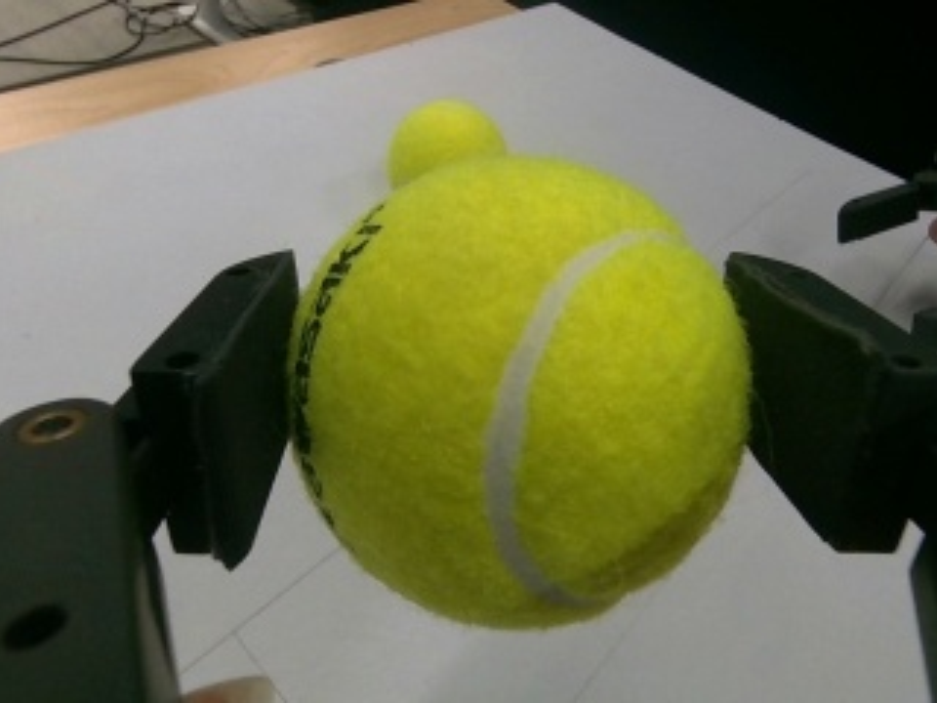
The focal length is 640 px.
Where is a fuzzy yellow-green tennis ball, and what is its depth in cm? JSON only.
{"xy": [516, 364], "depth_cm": 6.0}
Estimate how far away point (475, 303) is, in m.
0.062
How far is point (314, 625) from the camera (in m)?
0.209
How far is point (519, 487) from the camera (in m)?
0.062
